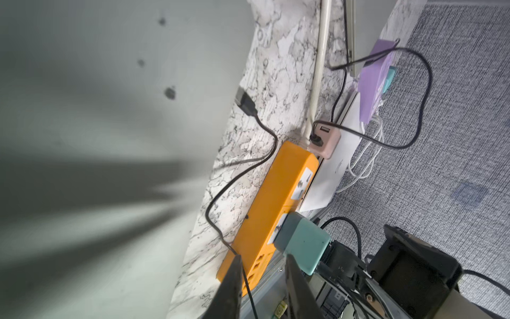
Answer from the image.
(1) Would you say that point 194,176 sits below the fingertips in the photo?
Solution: no
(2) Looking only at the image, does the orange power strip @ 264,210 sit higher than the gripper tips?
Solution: yes
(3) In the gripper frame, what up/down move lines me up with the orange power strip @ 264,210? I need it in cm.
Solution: 2.9 down
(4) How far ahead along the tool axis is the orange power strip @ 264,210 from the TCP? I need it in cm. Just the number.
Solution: 7.3
